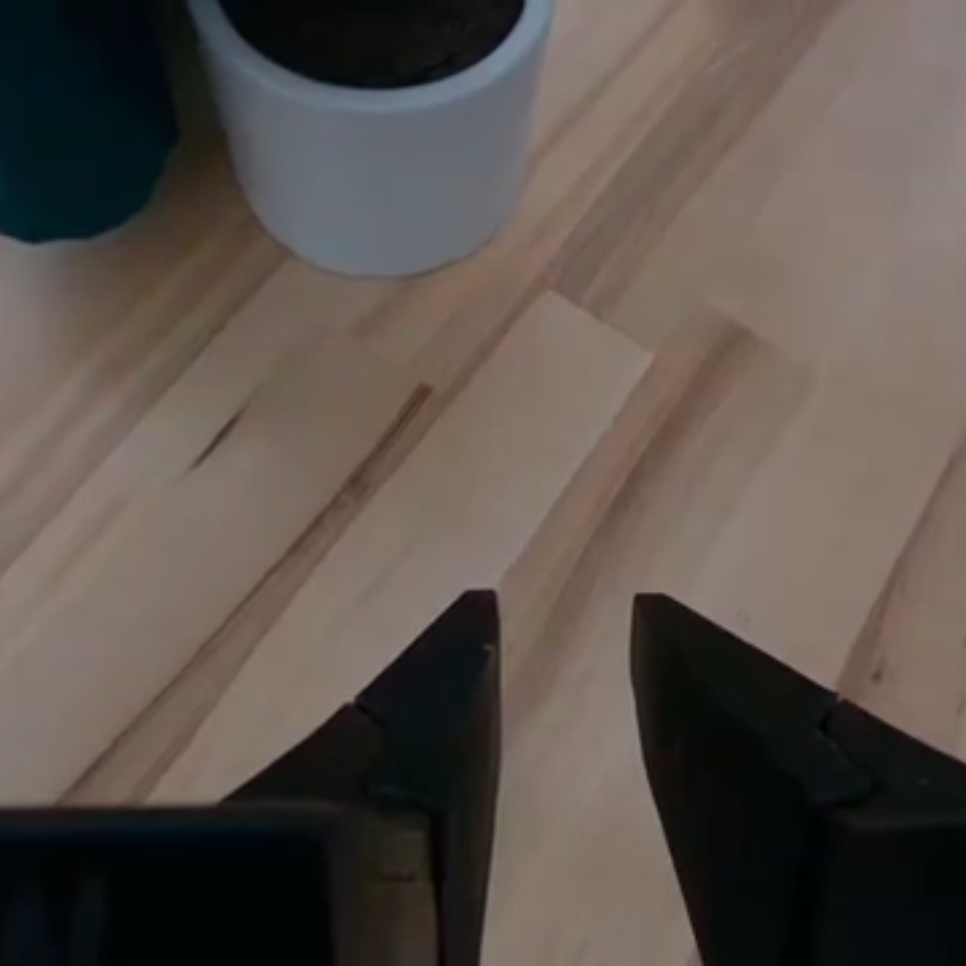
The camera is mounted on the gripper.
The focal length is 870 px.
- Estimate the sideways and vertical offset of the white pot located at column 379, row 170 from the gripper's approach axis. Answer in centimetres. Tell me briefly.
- Move 3.9 cm left and 5.7 cm up.
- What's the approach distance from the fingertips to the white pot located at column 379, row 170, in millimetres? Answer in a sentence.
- The approach-axis offset between the TCP and the white pot located at column 379, row 170 is 145 mm.
